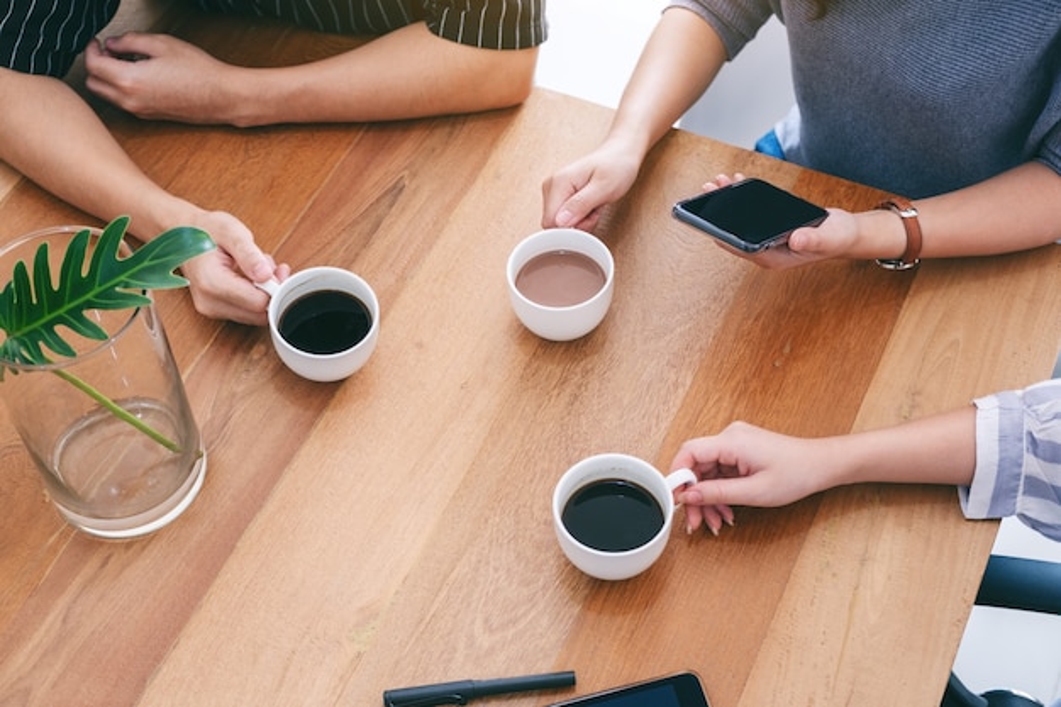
The estimated width of the white cup with hot chocolate @ 561,282 is 9 centimeters.
From the image, the width of the black smartphone @ 749,214 is estimated at 6 centimeters.
Width-wise, the white coffee cup @ 634,478 comes in at 9 centimeters.
